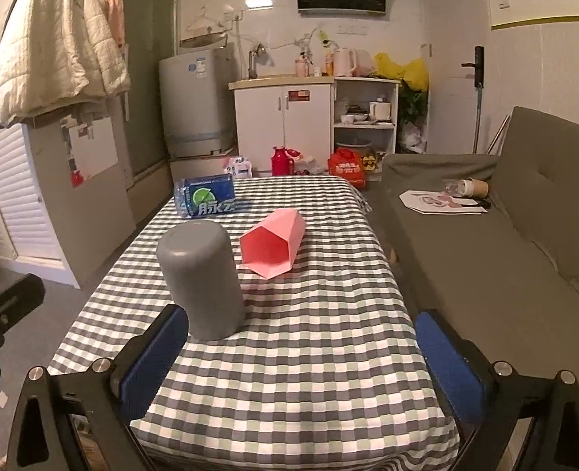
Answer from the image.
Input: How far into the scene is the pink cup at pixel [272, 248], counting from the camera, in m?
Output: 0.343
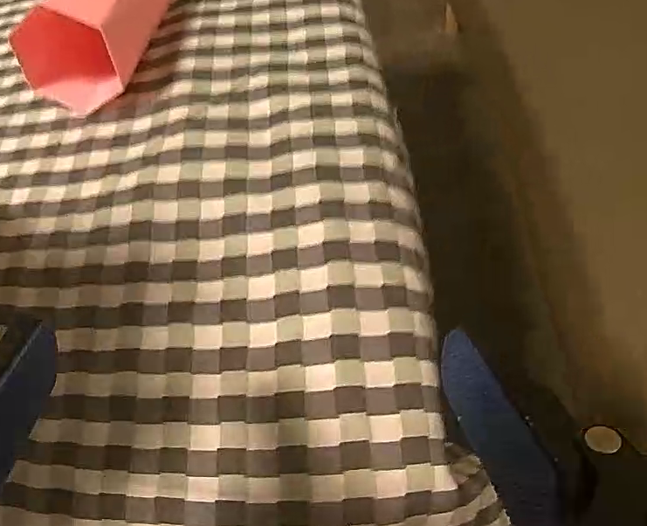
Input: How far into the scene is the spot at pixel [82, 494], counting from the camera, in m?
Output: 0.163
